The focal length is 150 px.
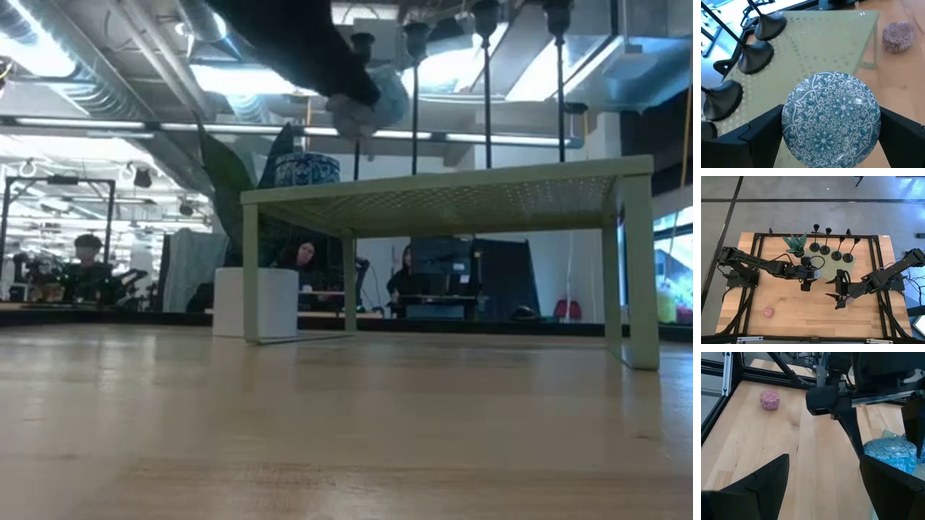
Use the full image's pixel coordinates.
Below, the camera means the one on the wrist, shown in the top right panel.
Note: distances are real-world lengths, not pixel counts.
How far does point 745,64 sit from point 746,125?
20.3 centimetres

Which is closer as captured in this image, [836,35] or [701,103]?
[836,35]

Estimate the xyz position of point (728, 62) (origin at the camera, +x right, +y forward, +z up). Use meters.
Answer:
(-0.279, 0.499, 0.070)

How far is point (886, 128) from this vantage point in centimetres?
8.7

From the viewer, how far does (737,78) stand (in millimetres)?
261

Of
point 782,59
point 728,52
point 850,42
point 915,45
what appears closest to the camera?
point 850,42

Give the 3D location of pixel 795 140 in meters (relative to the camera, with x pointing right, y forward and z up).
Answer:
(-0.010, 0.092, -0.035)

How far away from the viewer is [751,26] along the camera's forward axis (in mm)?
588

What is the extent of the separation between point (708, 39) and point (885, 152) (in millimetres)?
3276

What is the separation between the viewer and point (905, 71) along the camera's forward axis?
304mm

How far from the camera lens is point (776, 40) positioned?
0.276m

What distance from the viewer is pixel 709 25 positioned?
3.036 metres

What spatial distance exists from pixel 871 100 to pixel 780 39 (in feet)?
0.734

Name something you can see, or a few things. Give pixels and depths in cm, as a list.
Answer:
- round candle [832, 107]: 9.1 cm

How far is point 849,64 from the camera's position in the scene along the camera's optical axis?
19.3 centimetres

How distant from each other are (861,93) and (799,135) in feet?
0.150

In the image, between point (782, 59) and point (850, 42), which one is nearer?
point (850, 42)

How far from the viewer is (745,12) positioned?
252.6cm
